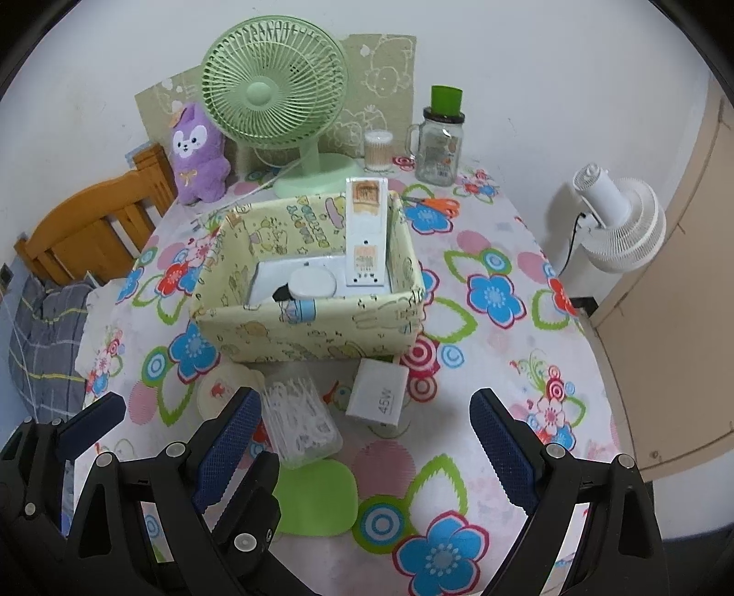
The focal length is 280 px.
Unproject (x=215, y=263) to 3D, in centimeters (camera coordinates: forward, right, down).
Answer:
(24.8, -14.7, -5.0)

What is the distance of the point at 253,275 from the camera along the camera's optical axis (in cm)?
34.3

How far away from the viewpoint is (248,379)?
26.4 centimetres

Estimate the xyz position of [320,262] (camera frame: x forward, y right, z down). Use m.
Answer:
(0.350, -0.056, -0.066)

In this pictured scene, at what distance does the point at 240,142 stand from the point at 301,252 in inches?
8.54

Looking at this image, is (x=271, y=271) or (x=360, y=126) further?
(x=360, y=126)

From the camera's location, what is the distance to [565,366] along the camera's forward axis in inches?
10.47

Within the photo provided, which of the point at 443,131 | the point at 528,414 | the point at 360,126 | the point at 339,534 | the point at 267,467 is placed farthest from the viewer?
the point at 360,126

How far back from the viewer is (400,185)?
18.53 inches

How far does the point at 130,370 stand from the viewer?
27.6cm

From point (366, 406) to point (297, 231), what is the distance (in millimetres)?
211

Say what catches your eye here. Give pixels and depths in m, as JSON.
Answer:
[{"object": "worktop", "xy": [500, 349], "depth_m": 0.285}, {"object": "white round case", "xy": [313, 283], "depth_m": 0.310}, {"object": "power strip", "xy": [365, 234], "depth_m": 0.291}, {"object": "green lid", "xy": [317, 502], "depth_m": 0.199}, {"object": "yellow bin", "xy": [312, 330], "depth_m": 0.227}, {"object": "white charger", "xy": [379, 393], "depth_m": 0.238}]

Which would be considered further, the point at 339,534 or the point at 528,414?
the point at 528,414

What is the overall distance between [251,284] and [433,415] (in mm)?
259

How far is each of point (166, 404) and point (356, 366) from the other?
0.746ft

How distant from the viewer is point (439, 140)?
396mm

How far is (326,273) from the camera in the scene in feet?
1.055

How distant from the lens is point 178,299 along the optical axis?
339 mm
